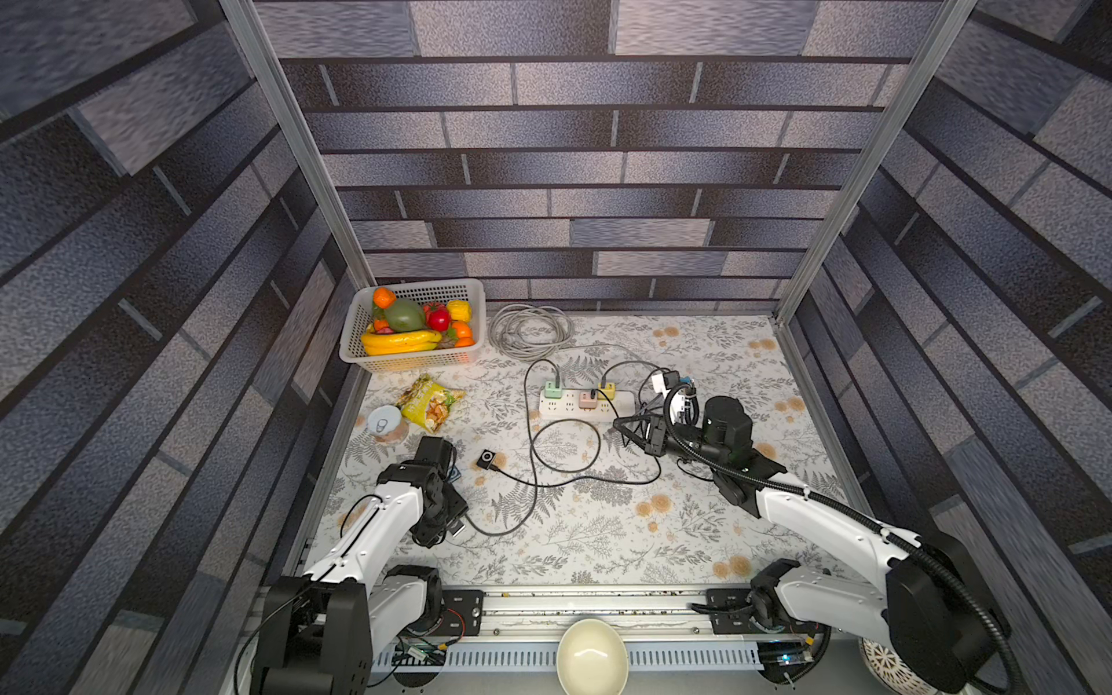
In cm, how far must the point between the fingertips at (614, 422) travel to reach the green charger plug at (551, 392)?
25.1
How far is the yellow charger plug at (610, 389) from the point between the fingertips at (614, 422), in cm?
21.6
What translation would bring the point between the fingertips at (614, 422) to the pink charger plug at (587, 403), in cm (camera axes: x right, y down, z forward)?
-3.6, -0.8, 21.5
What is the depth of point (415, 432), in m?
0.988
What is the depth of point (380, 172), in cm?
94.5
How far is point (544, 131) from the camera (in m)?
0.887
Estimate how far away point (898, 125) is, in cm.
83.9
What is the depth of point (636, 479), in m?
0.922
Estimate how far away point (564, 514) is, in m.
0.872
